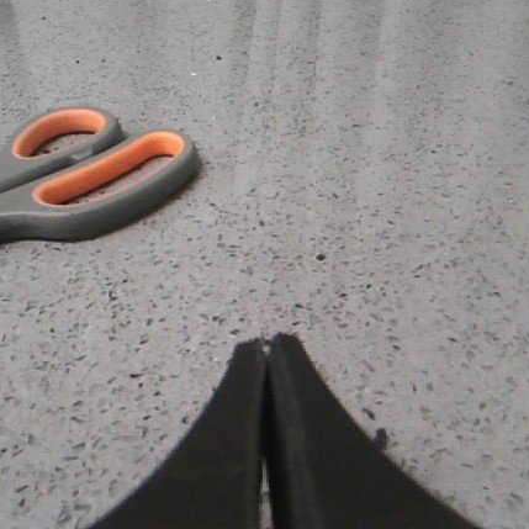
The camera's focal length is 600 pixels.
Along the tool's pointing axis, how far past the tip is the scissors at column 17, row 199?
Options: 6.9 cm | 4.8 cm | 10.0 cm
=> 10.0 cm
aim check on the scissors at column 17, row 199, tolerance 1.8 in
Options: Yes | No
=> No
